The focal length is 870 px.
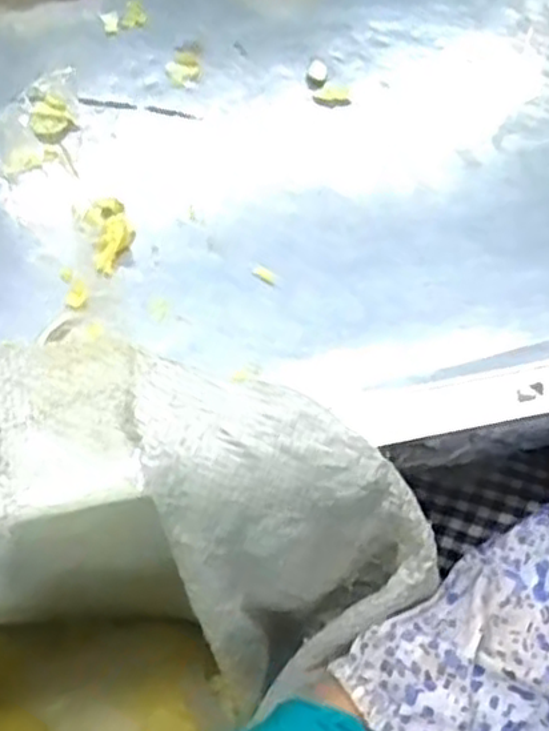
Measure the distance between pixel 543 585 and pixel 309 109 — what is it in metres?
0.240

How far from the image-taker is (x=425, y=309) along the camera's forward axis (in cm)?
38.0

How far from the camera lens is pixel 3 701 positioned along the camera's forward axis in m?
0.560

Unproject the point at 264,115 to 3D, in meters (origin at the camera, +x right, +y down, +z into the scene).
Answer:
(-0.005, -0.118, 0.417)

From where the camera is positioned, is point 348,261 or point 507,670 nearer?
point 507,670

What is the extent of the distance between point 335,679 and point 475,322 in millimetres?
159

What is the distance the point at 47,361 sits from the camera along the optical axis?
32.9 centimetres

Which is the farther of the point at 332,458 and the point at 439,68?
the point at 439,68

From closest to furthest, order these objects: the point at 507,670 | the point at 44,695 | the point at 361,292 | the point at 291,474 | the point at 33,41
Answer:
the point at 291,474 < the point at 507,670 < the point at 361,292 < the point at 33,41 < the point at 44,695

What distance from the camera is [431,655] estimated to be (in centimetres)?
33.8

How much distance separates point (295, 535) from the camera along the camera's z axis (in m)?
0.326

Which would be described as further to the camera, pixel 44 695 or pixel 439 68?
pixel 44 695

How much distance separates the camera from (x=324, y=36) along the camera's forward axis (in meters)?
0.440

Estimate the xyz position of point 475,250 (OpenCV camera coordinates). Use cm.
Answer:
(8.8, -5.0, 39.7)

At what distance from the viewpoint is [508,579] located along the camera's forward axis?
366 millimetres

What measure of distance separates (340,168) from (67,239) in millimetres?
128

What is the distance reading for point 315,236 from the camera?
39.1cm

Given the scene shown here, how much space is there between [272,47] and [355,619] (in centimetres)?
27.8

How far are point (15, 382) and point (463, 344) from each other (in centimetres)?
18.3

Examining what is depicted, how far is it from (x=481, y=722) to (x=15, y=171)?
0.308 meters

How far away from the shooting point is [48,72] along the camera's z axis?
41.8 centimetres

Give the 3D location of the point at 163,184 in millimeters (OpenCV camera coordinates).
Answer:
(-51, -82, 395)

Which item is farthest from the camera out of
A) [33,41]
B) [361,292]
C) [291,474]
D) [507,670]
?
[33,41]
